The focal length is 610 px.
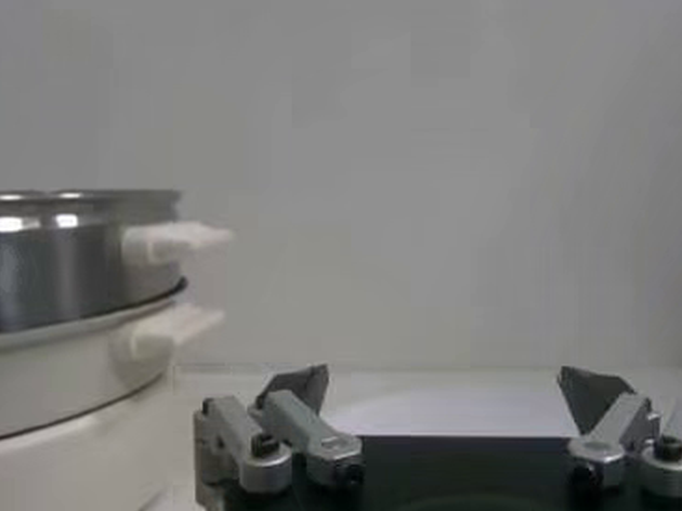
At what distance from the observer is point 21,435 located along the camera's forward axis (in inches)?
14.32

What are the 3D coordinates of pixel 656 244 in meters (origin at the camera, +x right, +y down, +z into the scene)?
(0.384, -0.013, 0.696)

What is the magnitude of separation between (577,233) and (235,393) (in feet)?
1.42

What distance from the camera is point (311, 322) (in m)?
0.76

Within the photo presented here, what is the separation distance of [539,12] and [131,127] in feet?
1.65

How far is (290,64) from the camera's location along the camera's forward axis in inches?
28.25

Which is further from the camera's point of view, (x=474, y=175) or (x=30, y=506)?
(x=474, y=175)

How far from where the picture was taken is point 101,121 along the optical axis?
2.498 feet

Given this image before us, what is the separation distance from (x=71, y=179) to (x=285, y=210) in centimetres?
26.2

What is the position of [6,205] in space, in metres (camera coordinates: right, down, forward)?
(-0.175, -0.027, 0.344)

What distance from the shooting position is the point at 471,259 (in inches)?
28.57

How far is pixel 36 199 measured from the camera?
0.35m

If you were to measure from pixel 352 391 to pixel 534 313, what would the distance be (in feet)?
0.80

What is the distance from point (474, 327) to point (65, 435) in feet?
1.59

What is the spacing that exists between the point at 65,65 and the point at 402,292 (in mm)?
483

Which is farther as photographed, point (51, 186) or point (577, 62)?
point (51, 186)

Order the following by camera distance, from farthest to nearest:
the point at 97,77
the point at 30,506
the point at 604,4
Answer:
1. the point at 97,77
2. the point at 604,4
3. the point at 30,506

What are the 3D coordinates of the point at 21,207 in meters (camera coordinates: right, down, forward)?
(-0.170, -0.026, 0.349)

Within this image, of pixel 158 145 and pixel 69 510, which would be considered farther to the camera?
pixel 158 145

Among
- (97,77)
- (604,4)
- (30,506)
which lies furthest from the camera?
(97,77)

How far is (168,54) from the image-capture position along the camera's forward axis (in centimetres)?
73.7

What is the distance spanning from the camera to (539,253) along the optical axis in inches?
28.13

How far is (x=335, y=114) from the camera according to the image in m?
0.72
